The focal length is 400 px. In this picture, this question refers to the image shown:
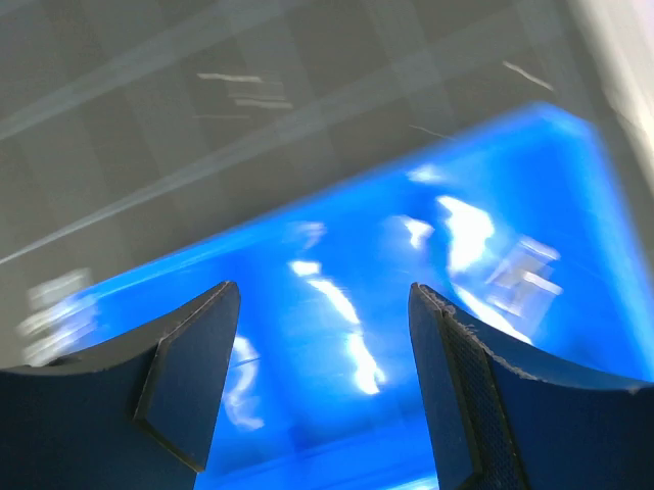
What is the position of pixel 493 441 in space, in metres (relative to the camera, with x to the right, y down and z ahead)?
(0.031, 0.037, 0.074)

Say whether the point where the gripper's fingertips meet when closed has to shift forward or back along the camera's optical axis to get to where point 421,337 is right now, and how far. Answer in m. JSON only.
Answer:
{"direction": "back", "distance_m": 0.020}

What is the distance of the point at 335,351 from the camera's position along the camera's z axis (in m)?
0.330

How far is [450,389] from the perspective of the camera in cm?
9.9

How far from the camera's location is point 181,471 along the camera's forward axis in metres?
0.094

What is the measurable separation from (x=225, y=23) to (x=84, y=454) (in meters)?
0.347

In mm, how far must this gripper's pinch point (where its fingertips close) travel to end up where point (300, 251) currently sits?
180

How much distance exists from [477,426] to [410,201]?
25.0 centimetres

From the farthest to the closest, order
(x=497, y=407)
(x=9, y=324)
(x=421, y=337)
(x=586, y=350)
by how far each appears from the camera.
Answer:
(x=9, y=324)
(x=586, y=350)
(x=421, y=337)
(x=497, y=407)

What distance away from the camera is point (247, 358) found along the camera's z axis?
33.7 cm

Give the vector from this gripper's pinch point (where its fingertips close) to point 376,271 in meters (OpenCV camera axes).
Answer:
(0.041, 0.003, 0.174)

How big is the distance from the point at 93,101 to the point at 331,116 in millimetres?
207

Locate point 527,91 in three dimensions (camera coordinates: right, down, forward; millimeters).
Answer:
(157, -121, 312)

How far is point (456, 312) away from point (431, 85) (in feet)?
0.848

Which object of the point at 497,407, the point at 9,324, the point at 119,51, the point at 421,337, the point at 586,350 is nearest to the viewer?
the point at 497,407

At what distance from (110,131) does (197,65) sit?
94 millimetres

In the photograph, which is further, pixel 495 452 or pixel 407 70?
pixel 407 70

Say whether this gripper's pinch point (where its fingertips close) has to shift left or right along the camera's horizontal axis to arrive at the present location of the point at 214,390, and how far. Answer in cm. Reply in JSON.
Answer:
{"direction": "left", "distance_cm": 3.1}

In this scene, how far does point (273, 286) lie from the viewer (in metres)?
0.332

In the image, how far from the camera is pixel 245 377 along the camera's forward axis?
33.8cm

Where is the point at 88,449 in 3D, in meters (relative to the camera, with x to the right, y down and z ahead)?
(-0.037, 0.032, 0.061)

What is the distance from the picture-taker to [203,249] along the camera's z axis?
0.836 ft

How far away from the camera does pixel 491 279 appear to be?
0.316 metres

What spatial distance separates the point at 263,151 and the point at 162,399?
273 mm

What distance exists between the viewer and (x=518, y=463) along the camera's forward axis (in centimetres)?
6.8

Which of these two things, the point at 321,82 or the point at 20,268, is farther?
the point at 20,268

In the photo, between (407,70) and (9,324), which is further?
(9,324)
